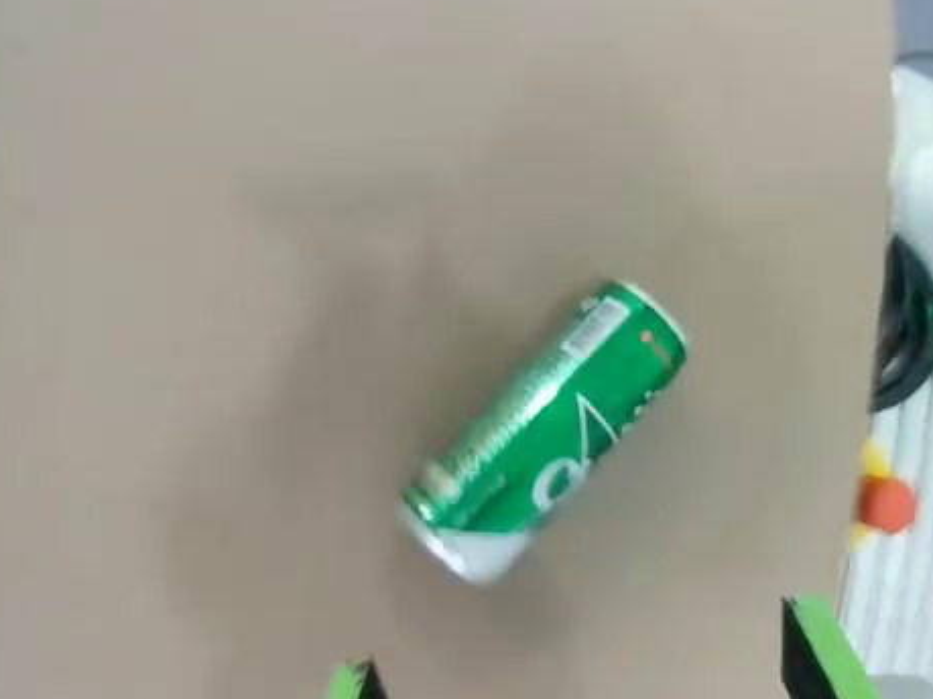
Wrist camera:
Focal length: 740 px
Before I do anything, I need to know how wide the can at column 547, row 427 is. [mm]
48

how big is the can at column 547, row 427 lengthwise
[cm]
13.5

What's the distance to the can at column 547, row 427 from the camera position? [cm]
28.7

